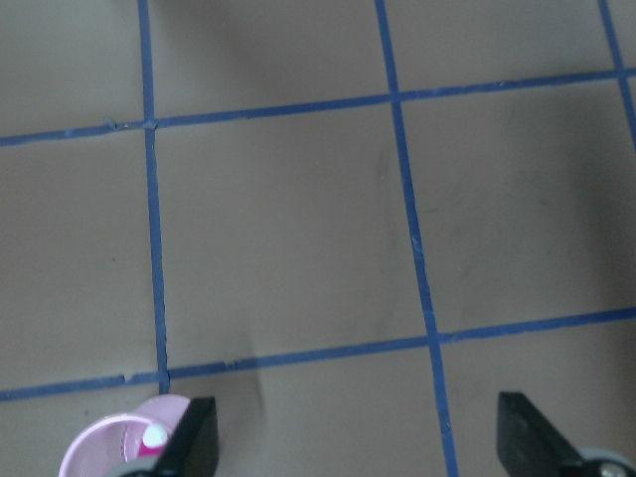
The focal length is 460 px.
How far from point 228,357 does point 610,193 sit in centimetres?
39.8

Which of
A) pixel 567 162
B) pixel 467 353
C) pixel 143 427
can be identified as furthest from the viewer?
pixel 567 162

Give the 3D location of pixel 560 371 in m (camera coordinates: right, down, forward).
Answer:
(0.221, 0.122, 0.423)

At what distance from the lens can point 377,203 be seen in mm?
442

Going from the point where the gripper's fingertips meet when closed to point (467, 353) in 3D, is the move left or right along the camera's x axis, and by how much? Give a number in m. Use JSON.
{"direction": "right", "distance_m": 0.123}

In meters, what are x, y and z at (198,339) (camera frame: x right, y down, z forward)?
(-0.111, 0.092, 0.421)

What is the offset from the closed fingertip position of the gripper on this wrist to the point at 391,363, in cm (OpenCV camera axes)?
(5.3, 5.6, 26.1)

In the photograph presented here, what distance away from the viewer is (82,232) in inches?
17.05

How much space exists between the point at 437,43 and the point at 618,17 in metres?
0.19

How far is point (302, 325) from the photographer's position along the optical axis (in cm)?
42.4

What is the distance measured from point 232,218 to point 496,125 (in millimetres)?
274

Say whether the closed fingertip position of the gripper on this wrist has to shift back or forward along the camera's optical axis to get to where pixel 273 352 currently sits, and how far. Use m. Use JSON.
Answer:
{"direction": "forward", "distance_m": 0.260}

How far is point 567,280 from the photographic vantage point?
0.44 meters

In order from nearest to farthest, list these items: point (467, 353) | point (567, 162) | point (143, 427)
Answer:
point (143, 427)
point (467, 353)
point (567, 162)

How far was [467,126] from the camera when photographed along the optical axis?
1.494 ft

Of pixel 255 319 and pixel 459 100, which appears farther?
pixel 459 100

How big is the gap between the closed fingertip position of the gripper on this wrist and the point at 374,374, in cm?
27.0

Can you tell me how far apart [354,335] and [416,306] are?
0.06 meters

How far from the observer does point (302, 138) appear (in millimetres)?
450

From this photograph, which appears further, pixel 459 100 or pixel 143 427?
pixel 459 100

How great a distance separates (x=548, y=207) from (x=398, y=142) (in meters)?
0.16

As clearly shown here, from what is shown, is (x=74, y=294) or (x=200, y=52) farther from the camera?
(x=200, y=52)

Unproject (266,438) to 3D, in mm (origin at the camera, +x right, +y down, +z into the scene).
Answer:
(-47, 177, 410)

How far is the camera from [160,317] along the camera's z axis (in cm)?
42.2

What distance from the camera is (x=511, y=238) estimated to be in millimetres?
440

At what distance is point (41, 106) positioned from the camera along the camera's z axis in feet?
1.48

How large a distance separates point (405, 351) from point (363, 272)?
81 millimetres
